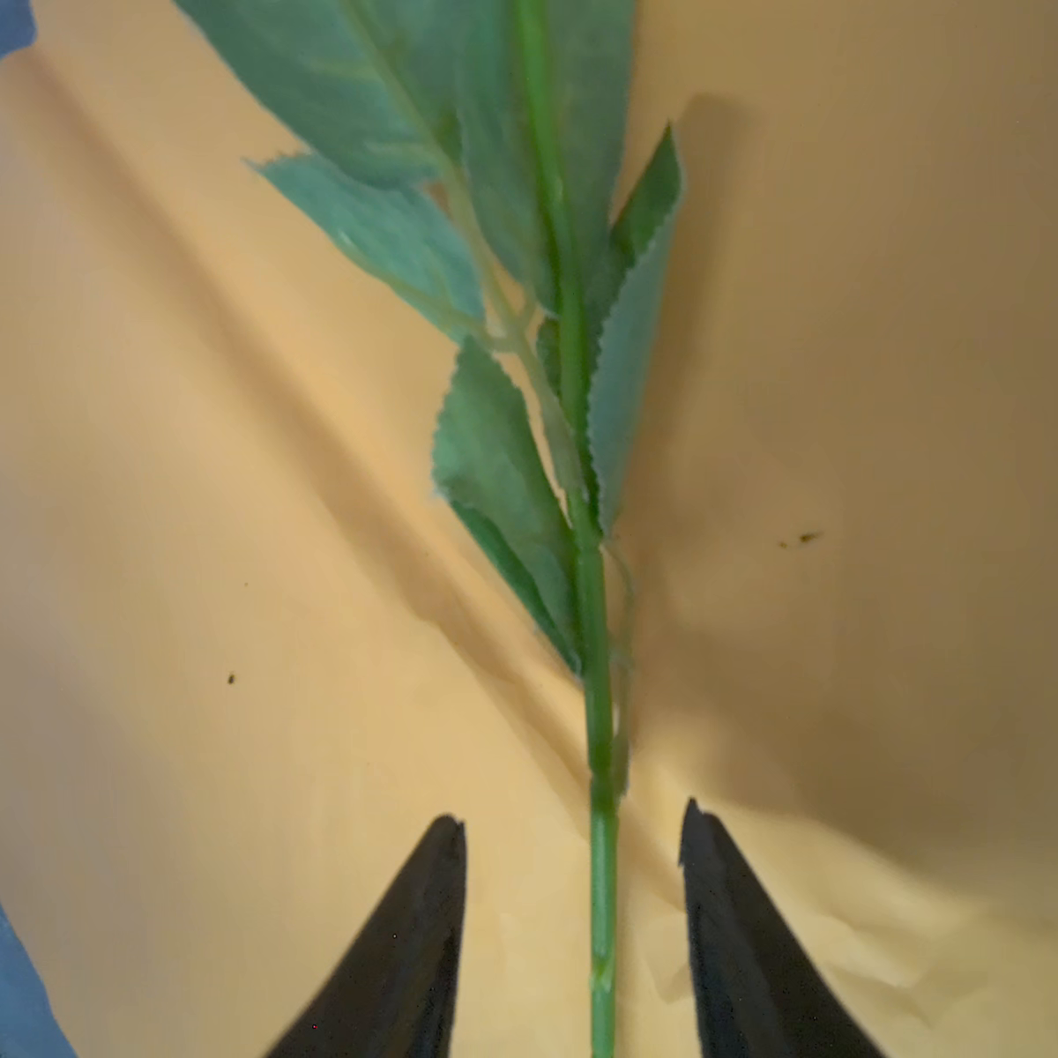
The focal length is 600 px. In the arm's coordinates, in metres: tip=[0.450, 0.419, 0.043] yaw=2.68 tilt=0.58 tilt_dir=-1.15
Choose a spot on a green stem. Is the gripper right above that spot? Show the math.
Green stem: pixel (596, 721)
Spot straight below the gripper: (612, 783)
Error right in the image ≈ -0.002 m
Error up in the image ≈ 0.013 m
Image right, in the arm's axes = (cos(yaw), sin(yaw)) = (cos(2.68), sin(2.68)) = (-0.895, 0.445)
Image up, in the arm's axes = (-sin(yaw), cos(yaw)) = (-0.445, -0.895)
Move = error right × image right + error up × image up = -0.002 × (-0.895, 0.445) + 0.013 × (-0.445, -0.895) = (-0.004, -0.013) m
Target = tip + move = (0.450, 0.419) + (-0.004, -0.013) = (0.446, 0.406) m
Length of the move = √((-0.004)² + (-0.013)²) = 0.014 m
Lined up (within 0.02 m)? 0.014 < 0.02, so yes
